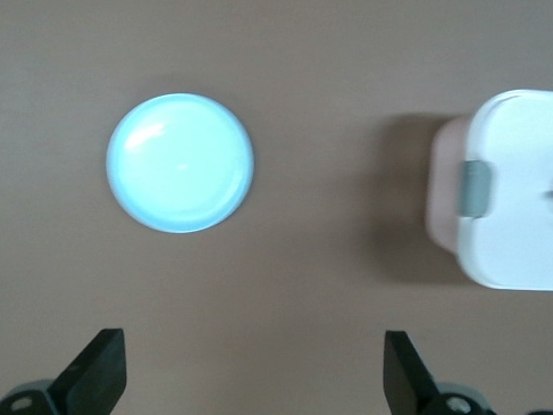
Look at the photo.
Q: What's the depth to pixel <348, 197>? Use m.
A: 0.646 meters
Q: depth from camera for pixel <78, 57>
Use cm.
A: 57.1 centimeters
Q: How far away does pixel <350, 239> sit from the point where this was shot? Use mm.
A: 654 millimeters
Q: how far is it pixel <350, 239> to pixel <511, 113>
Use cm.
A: 27.4 centimeters
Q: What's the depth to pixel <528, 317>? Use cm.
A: 71.4 centimeters
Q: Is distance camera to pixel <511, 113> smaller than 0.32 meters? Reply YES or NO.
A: NO
